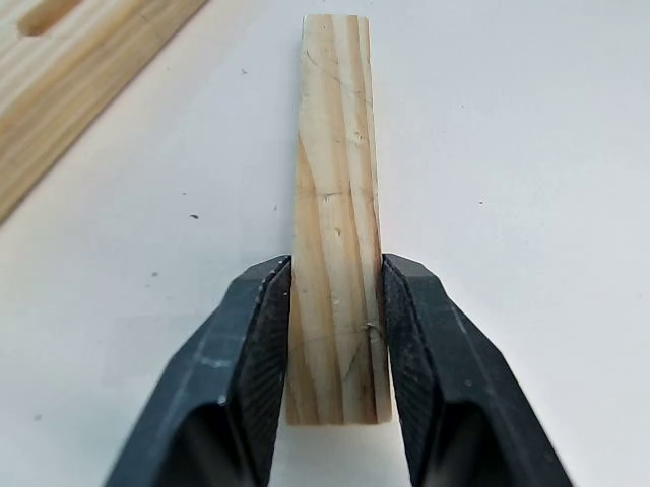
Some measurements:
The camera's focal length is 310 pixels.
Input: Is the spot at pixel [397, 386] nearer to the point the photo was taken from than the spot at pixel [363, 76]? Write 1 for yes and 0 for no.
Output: 1
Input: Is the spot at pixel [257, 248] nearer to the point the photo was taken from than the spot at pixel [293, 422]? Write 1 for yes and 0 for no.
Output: 0
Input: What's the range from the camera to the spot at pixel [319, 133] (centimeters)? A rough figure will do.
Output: About 11 centimeters
